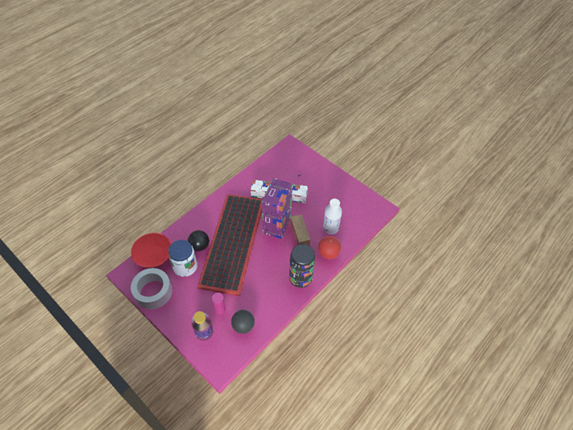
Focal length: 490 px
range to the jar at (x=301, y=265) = 4 ft
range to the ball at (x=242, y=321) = 4 ft
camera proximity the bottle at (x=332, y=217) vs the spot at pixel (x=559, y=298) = the bottle at (x=332, y=217)
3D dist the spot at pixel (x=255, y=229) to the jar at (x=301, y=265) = 1 ft
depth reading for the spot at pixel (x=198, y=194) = 8 ft
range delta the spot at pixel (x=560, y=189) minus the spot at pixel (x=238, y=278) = 4 ft
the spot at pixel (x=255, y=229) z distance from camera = 5 ft
